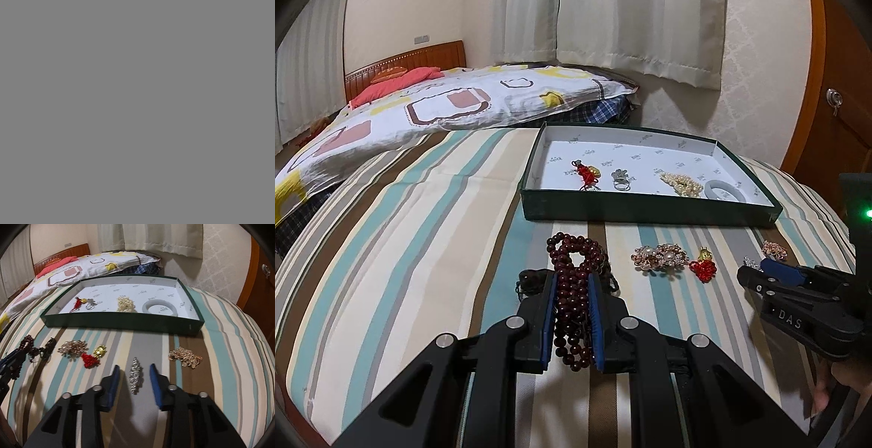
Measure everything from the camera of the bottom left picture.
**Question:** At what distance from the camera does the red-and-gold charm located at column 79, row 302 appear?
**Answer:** Roughly 226 mm.

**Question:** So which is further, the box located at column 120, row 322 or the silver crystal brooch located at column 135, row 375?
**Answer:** The box, by depth.

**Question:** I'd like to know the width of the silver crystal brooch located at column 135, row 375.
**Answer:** Around 13 mm across.

